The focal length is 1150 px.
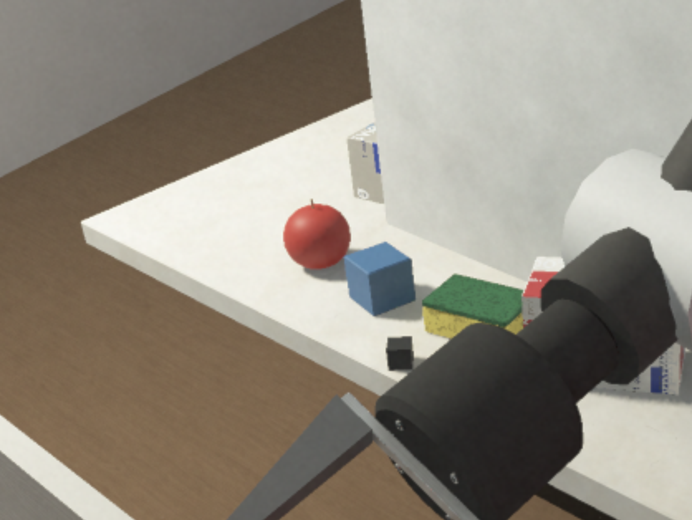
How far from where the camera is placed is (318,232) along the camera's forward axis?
1.129m

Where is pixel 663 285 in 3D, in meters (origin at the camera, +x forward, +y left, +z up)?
(0.529, -0.147, -0.012)

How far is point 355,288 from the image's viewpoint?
3.568 feet

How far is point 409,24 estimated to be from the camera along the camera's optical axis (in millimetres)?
1085

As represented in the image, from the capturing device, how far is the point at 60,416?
8.335ft

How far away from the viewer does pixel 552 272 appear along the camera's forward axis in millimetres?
936

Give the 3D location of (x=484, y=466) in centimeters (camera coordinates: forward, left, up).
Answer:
(47.6, -5.8, -8.6)

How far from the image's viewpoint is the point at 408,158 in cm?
116.7

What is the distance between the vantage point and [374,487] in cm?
219.0

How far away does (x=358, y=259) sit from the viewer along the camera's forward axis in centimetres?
107.6

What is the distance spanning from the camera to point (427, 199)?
116.7 cm
